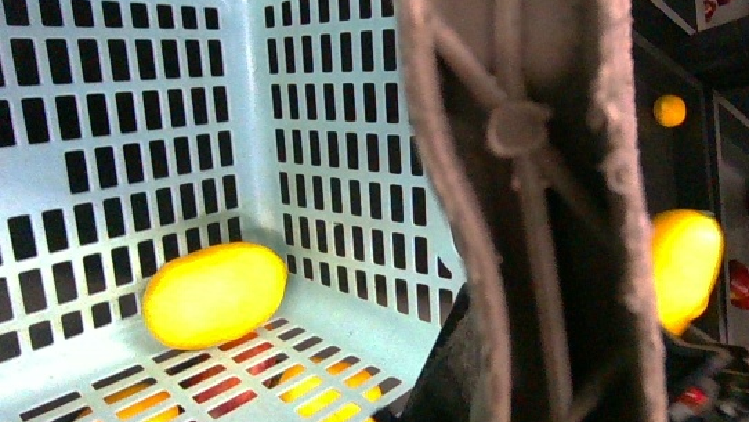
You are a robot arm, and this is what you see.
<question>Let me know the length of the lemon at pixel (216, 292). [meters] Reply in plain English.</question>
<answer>The span of the lemon at pixel (216, 292) along its longest direction is 0.079 m.</answer>
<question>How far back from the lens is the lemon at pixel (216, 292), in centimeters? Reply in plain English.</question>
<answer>The distance from the camera to the lemon at pixel (216, 292) is 29.7 cm.</answer>
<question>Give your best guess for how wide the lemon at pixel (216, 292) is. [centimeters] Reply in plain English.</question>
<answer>Measured across, the lemon at pixel (216, 292) comes to 5.3 cm.</answer>
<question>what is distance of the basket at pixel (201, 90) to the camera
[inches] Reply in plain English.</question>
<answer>The depth of the basket at pixel (201, 90) is 12.6 in.</answer>
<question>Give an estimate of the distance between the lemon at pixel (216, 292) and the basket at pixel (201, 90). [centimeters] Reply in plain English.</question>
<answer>The actual distance between the lemon at pixel (216, 292) and the basket at pixel (201, 90) is close to 11.7 cm.</answer>
